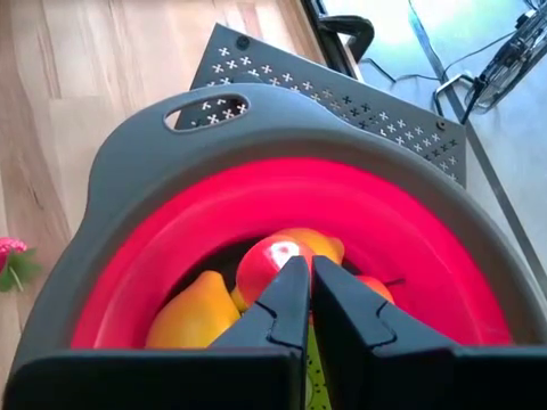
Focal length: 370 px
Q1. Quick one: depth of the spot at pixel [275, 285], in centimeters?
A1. 8.3

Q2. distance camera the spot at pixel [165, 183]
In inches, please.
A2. 5.0

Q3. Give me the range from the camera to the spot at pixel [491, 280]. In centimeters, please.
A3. 16.9

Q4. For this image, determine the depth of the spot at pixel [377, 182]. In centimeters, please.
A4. 17.3

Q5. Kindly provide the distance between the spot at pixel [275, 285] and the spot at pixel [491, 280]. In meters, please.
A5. 0.135

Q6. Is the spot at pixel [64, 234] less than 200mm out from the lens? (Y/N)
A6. N

